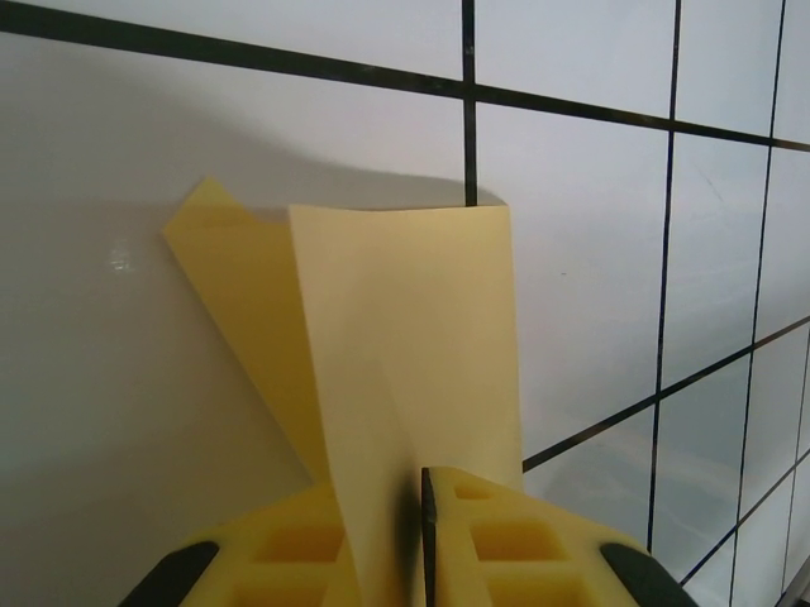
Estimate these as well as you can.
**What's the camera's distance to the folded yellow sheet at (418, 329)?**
11 centimeters

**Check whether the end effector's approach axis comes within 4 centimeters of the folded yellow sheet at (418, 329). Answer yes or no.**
Yes

